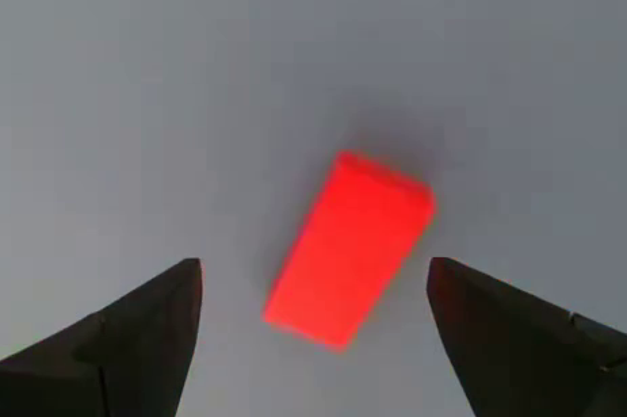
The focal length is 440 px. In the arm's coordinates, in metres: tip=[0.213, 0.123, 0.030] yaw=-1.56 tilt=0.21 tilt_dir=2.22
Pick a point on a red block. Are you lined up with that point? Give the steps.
Red block: pixel (371, 213)
Going straight down, the gripper lands at: (322, 226)
Gap right in the picture: about 0.013 m
Gap up in the picture: about 0.005 m
Picture right, in the arm's axes = (cos(yaw), sin(yaw)) = (cos(-1.56), sin(-1.56)) = (0.011, -1.000)
Picture up, in the arm's axes = (-sin(yaw), cos(yaw)) = (1.000, 0.011)
Move = gap right * picture right + gap up * picture up = 0.013 * (0.011, -1.000) + 0.005 * (1.000, 0.011) = (0.005, -0.013) m
New position = tip + move = (0.213, 0.123) + (0.005, -0.013) = (0.218, 0.110) m
Length of the move = sqrt(0.005^2 + (-0.013)^2) = 0.014 m
Lined up (within 0.02 m)? 0.014 < 0.02, so yes
